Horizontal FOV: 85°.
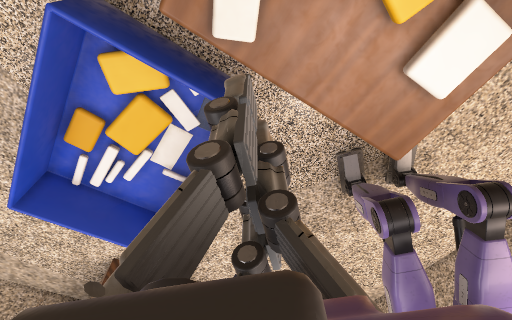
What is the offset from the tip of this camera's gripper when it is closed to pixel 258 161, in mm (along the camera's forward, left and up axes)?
(-28, -1, -6)

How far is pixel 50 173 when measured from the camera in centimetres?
110.6

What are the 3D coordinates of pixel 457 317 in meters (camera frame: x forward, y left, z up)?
(0.038, -0.027, -0.021)

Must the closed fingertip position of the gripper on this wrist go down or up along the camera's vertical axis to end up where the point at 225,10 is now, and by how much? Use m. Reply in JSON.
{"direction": "up", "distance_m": 0.220}

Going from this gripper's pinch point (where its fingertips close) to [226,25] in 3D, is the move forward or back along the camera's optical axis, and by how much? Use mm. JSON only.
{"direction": "forward", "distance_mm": 283}

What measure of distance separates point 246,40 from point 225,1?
2.47 inches

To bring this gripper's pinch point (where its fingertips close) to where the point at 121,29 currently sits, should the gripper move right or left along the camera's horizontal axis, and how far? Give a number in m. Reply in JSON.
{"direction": "left", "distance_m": 0.340}

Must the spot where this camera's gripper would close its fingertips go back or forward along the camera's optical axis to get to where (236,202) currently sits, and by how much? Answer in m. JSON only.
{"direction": "back", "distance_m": 0.060}

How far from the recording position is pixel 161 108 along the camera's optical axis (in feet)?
3.126

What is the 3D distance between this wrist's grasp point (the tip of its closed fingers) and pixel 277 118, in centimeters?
87.9

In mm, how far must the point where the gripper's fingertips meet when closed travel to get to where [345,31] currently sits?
399

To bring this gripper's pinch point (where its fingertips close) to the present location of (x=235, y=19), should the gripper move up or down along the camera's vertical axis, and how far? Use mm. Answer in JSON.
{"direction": "up", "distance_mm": 210}

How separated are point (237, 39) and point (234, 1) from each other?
0.053 meters

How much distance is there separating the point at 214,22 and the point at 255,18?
0.209ft

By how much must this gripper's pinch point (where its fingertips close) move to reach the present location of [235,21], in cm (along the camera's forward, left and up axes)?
(28.0, 3.2, 20.8)

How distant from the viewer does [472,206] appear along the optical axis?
66.9cm

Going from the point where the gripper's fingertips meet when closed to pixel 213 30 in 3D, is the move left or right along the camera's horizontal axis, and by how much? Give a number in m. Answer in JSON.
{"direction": "left", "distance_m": 0.067}

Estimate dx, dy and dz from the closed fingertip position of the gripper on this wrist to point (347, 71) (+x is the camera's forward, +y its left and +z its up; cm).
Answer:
(34.7, -16.3, 15.2)

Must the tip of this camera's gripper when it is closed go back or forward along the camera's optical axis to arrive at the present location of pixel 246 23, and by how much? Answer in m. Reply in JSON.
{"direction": "forward", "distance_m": 0.282}

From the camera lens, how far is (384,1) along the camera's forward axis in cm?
42.3
